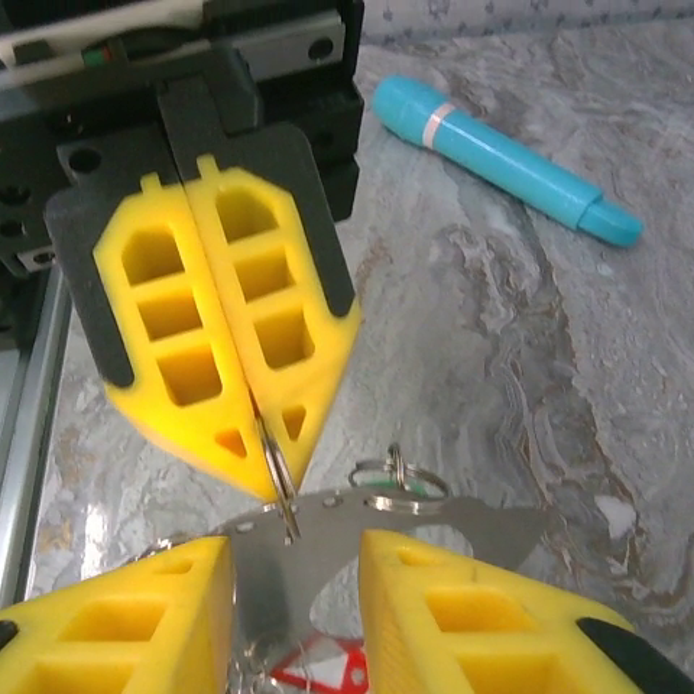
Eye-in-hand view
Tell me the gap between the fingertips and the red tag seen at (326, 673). Approx. 18.2 cm
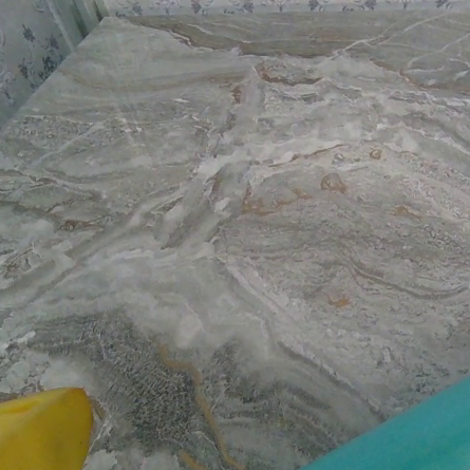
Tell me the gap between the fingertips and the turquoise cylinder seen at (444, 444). Approx. 4.9 cm
